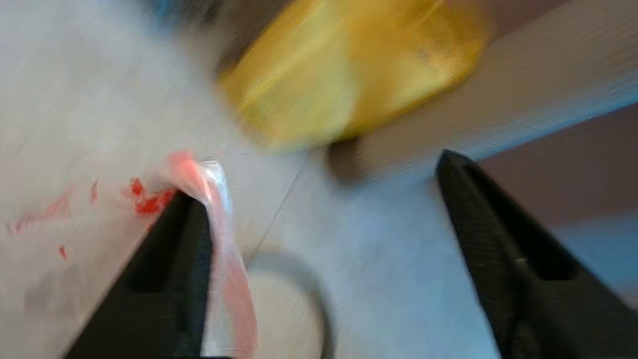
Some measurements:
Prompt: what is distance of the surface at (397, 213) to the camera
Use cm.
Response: 97.8 centimetres

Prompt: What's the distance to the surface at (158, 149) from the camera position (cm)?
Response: 60.0 centimetres

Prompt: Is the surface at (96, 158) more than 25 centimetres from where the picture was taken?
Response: yes

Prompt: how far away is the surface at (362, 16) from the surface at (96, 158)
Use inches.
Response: 16.1 inches

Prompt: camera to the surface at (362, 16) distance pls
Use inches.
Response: 19.1 inches

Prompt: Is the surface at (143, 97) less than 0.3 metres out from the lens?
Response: no

